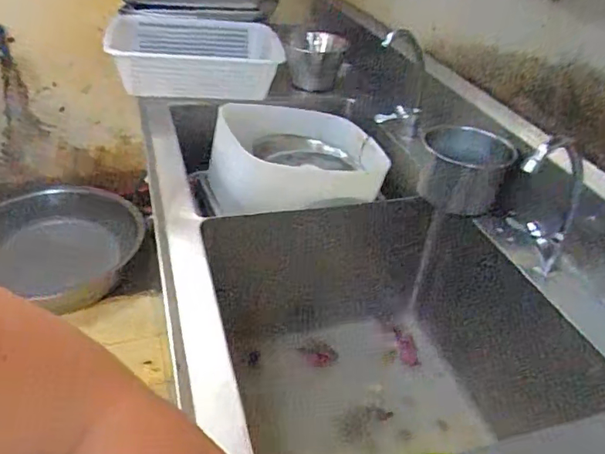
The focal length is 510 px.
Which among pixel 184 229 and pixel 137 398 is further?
pixel 184 229

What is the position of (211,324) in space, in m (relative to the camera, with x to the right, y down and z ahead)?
(-0.162, 0.172, 0.898)

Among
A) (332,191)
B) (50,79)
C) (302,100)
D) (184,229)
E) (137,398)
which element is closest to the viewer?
(137,398)

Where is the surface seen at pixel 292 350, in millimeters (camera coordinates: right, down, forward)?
(-21, 270, 1107)

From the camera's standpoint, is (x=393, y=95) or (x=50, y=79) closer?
(x=393, y=95)

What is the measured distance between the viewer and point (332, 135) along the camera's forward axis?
4.245ft

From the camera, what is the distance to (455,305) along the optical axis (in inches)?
40.70

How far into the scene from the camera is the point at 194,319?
2.947ft

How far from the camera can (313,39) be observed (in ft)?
4.954

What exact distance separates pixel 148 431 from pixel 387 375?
2.913ft

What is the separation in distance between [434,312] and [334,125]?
1.750 feet

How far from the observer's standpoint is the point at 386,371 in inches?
42.13

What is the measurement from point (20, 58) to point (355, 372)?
68.55 inches

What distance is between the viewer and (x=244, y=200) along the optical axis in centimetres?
124.7

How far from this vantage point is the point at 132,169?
213.1 cm

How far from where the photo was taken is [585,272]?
0.869 meters

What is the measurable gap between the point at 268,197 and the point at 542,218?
2.013ft

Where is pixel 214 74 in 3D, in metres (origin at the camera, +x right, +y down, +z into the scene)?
(-0.225, -0.391, 1.304)

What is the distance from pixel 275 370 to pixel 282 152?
0.544 metres

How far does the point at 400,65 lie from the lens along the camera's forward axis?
129.9cm

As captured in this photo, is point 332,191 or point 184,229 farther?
point 332,191

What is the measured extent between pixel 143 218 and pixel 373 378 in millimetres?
1384

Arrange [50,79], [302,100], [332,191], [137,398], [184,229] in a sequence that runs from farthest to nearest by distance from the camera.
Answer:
[50,79], [302,100], [332,191], [184,229], [137,398]
